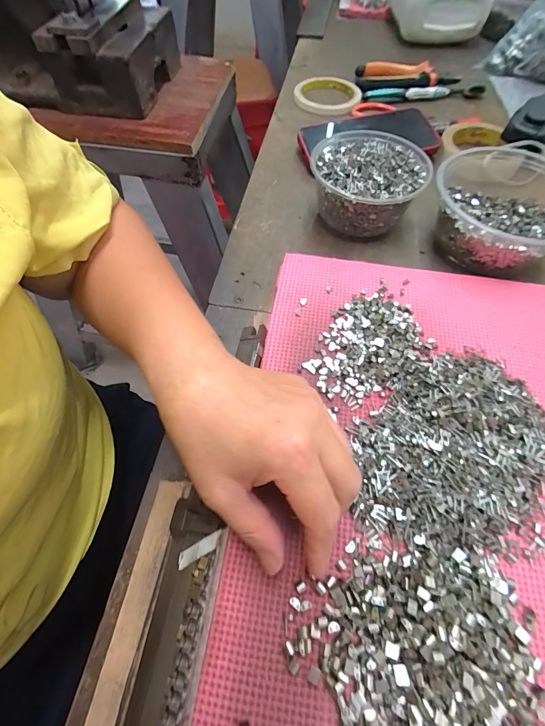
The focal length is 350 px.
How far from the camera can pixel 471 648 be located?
0.573 feet

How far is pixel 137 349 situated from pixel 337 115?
0.474 metres

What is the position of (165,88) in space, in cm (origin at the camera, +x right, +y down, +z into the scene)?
(-18.9, -48.5, 61.2)

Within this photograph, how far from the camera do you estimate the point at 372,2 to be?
66.1 cm

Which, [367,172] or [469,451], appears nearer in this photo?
[469,451]

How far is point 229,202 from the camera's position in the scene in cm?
96.1

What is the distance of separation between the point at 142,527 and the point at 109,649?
0.063m

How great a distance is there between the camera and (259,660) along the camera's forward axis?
0.184 meters

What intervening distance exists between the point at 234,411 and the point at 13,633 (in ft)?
0.793

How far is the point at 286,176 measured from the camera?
0.422m

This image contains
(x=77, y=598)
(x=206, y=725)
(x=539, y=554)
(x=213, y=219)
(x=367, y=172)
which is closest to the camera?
(x=206, y=725)

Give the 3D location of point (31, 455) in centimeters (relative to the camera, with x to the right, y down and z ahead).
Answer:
(-13.8, 5.3, 19.8)

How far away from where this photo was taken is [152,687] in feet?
0.574

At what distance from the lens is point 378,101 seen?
503mm

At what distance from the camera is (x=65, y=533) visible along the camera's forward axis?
0.275 m

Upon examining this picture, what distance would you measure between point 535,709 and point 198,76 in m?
0.868

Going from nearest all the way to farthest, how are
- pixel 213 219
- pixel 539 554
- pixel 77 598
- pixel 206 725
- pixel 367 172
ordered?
pixel 206 725
pixel 539 554
pixel 367 172
pixel 77 598
pixel 213 219

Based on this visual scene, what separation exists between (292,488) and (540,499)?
0.573 feet

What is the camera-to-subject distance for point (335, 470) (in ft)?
0.579

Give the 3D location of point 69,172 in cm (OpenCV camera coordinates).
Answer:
(-14.2, -13.3, 24.2)

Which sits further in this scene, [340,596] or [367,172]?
[367,172]

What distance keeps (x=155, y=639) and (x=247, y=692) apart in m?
0.055

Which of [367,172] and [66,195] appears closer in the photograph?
[66,195]
